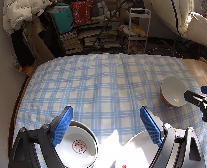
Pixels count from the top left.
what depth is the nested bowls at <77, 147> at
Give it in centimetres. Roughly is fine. About 22 cm.
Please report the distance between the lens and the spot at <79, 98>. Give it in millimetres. Close to 302 mm.
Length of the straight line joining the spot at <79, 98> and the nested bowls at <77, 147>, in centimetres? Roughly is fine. I get 16 cm.
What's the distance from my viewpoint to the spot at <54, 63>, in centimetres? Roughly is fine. 44 cm from the camera.
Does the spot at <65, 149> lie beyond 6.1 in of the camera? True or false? True
